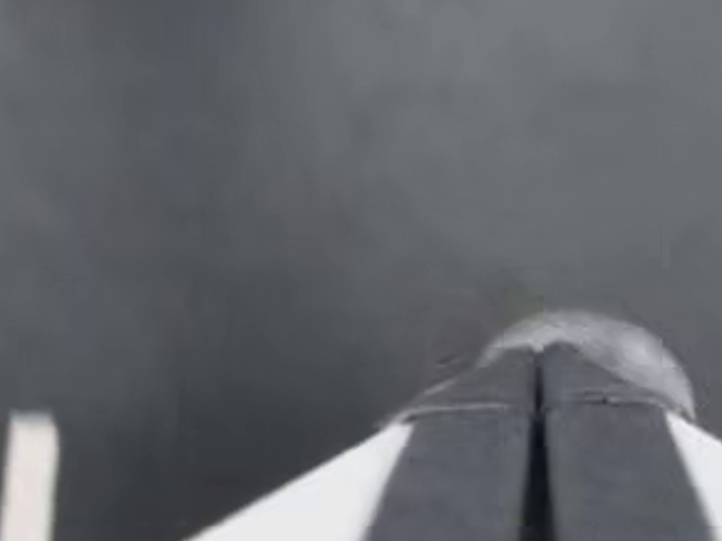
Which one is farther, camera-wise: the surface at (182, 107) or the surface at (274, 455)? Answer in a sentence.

Checking the surface at (182, 107) against the surface at (274, 455), the farther from the camera turns out to be the surface at (182, 107).

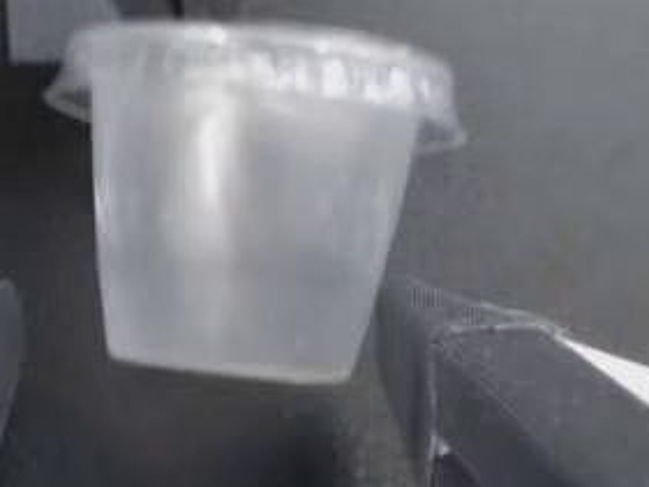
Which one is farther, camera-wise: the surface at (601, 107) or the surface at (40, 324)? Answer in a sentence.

Checking the surface at (601, 107) against the surface at (40, 324), the farther from the camera turns out to be the surface at (601, 107).

